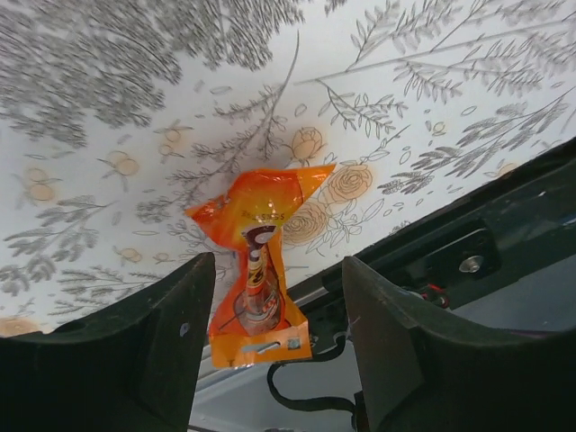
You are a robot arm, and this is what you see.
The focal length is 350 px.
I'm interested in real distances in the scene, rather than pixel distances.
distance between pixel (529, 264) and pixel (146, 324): 13.2 inches
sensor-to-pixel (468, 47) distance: 6.4 inches
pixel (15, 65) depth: 5.5 inches
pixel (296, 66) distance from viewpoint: 6.2 inches
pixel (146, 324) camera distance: 3.0 inches
